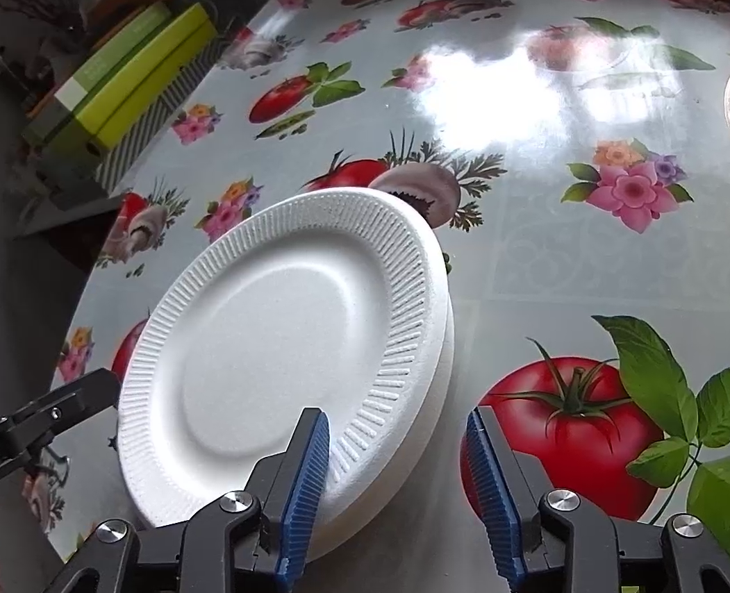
depth at the spot at pixel (216, 397): 0.179 m
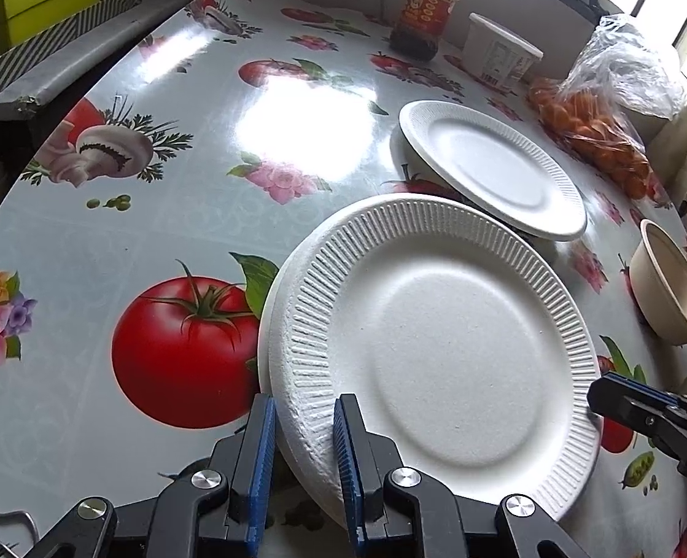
depth at the flowered table at (181, 101): 0.234 m
